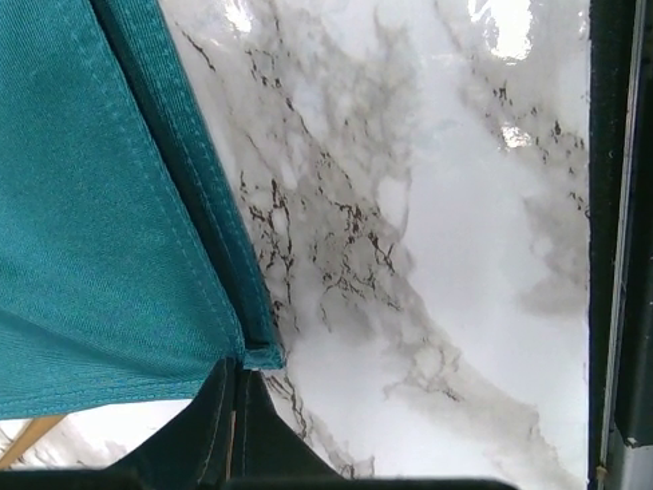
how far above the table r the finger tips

0.016 meters.

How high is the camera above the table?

0.122 meters.

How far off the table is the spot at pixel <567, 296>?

0.000 meters.

